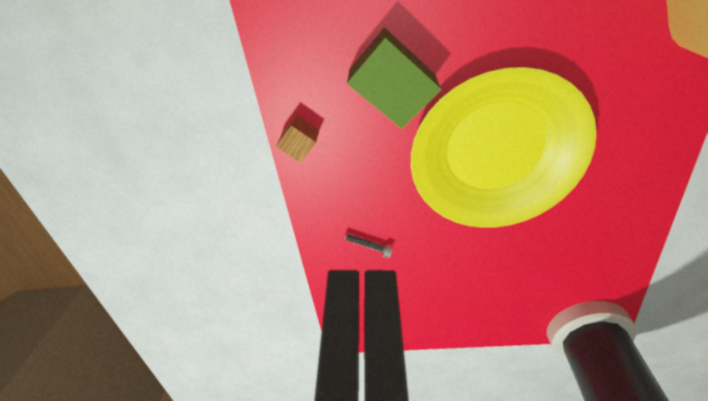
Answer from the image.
I'm trying to figure out if the spot at column 257, row 181 or the block @ column 393, row 79 is closer to the camera. Which? block @ column 393, row 79
Find which of the plate @ column 503, row 147 and the bolt @ column 371, row 245 lies farther from the camera. bolt
Please tell me the depth of the spot at column 406, row 74 as seen from the camera. Give it in cm. Number only. 28.8
From where this photo was taken, how far away is the spot at column 129, row 39? Give it in cm. Number only. 31.6
